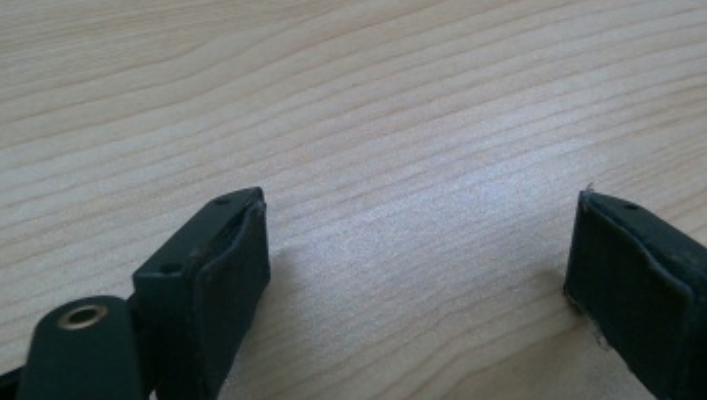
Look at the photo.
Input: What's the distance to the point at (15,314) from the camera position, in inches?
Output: 4.3
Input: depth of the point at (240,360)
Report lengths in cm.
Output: 10.5
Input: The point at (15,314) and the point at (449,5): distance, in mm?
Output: 156
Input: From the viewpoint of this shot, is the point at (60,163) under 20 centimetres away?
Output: Yes.
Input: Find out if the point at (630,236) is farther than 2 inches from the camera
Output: Yes.
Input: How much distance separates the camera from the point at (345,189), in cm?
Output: 12.3
